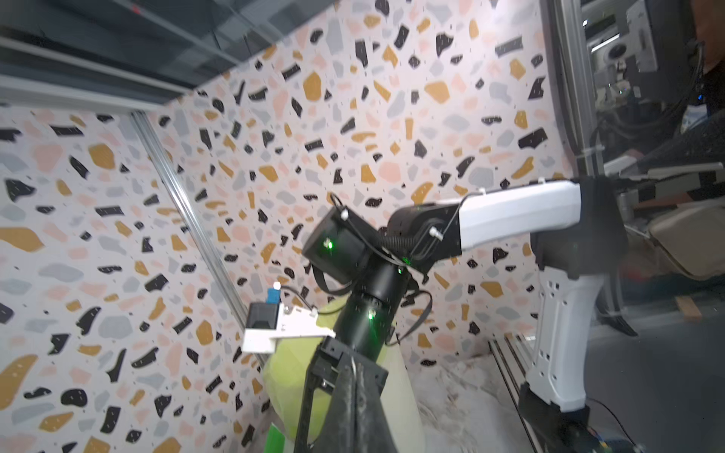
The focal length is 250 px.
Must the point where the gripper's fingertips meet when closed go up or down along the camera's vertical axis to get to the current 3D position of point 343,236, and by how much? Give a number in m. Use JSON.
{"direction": "up", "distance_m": 0.049}

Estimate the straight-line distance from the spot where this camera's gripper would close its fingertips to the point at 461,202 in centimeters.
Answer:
24.6

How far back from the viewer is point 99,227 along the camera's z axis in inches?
23.01

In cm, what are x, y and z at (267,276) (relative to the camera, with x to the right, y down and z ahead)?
(-29.4, 12.5, 83.0)

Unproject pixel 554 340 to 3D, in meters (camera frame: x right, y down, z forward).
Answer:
(0.295, 0.147, 0.380)

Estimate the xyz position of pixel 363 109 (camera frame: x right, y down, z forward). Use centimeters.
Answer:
(1.4, -31.0, 66.5)

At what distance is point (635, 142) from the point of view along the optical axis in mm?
493

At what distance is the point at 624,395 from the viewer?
0.492 m

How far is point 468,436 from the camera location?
533 mm

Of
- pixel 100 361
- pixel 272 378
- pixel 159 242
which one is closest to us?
pixel 272 378

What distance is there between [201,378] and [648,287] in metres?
1.186

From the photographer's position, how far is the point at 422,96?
62.5 centimetres

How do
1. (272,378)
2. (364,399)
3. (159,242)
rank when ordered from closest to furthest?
(364,399) < (272,378) < (159,242)

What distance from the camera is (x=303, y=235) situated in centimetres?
77.8

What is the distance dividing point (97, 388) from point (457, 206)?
0.732 meters

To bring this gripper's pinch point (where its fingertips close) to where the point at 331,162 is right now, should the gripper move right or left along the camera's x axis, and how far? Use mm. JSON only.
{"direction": "left", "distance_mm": 76}

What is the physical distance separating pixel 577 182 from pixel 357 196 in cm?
49.0

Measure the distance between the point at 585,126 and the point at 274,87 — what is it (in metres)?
0.745

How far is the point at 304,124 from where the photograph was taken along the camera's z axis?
0.704 meters

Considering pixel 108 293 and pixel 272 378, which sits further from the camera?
pixel 108 293

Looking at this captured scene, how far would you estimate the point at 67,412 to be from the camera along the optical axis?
0.455 metres

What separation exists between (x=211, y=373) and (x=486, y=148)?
3.047 ft

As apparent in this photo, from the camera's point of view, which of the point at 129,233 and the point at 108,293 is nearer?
the point at 108,293

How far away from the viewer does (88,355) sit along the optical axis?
50.3cm

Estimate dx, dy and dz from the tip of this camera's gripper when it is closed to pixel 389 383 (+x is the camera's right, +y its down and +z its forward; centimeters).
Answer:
(5.7, 20.2, 36.9)

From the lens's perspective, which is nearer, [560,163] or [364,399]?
[364,399]

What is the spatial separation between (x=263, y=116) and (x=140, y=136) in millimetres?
368
